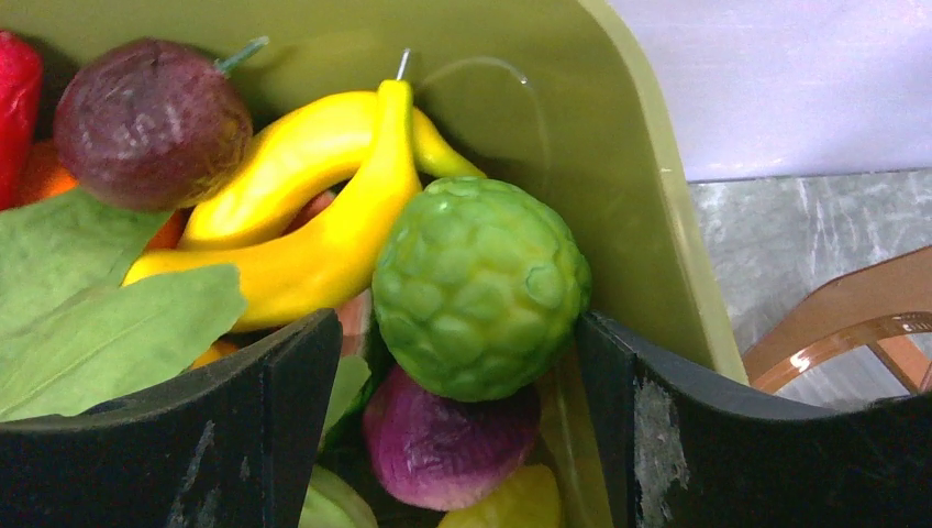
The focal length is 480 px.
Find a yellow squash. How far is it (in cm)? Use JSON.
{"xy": [319, 220], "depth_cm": 18.1}
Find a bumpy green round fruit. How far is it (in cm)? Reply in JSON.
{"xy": [478, 286], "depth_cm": 13.2}
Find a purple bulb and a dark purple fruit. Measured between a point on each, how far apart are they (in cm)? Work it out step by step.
Purple bulb: pixel (445, 440), depth ≈ 17.3 cm
Dark purple fruit: pixel (148, 121), depth ≈ 15.3 cm
Difference in the image plane ≈ 14.6 cm
Depth difference = 17.3 - 15.3 = 2.0 cm
Straight-line distance = √(difference in the image plane² + depth difference²) = √(14.6² + 2.0²) = 14.7 cm
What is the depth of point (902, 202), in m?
0.35
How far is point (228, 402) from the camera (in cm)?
8.3
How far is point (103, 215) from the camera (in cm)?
17.5
